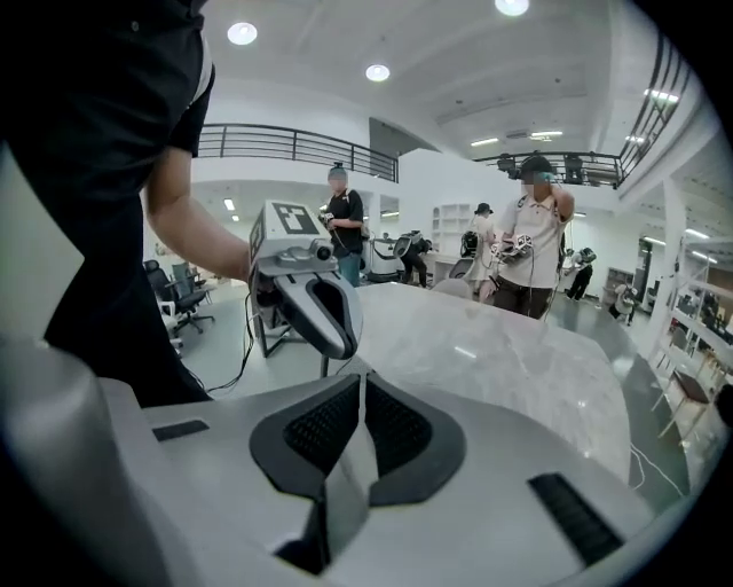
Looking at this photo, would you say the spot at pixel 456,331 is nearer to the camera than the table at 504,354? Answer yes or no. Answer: No.
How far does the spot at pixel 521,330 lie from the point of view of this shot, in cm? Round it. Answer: Approximately 50 cm.
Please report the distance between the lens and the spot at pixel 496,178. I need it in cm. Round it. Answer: Approximately 261 cm.
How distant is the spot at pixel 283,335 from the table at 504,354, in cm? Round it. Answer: Approximately 196 cm.
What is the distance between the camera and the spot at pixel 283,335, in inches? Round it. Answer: Approximately 71 in.
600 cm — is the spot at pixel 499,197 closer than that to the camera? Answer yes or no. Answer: Yes.
